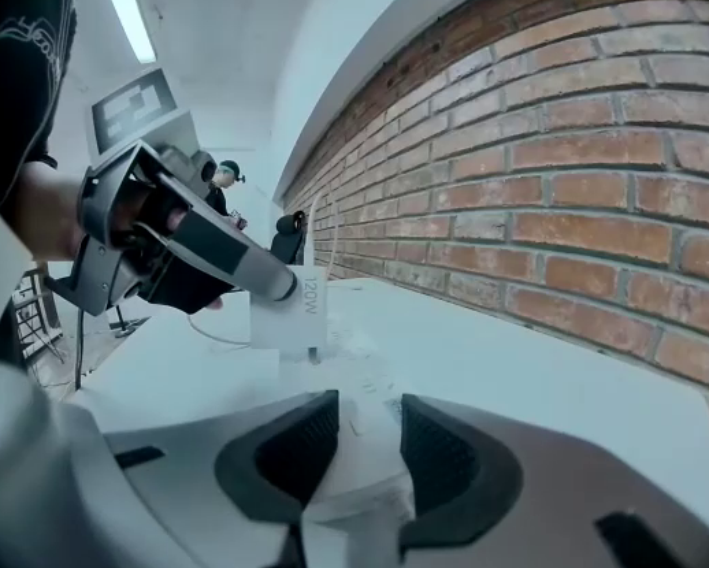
the spot at pixel [472, 210] z-depth:
34 centimeters
can see the charger:
yes
the spot at pixel [177, 252] or the spot at pixel [497, 208] nearer camera:
the spot at pixel [177, 252]
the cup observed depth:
not visible
